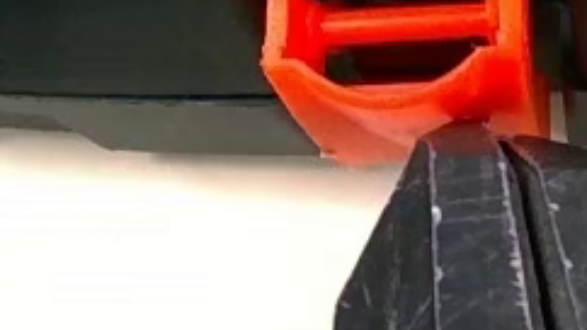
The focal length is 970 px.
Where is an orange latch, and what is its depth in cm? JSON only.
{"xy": [357, 122], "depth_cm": 10.3}
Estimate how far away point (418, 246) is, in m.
0.073
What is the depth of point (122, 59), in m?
0.116
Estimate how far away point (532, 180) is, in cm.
8.5
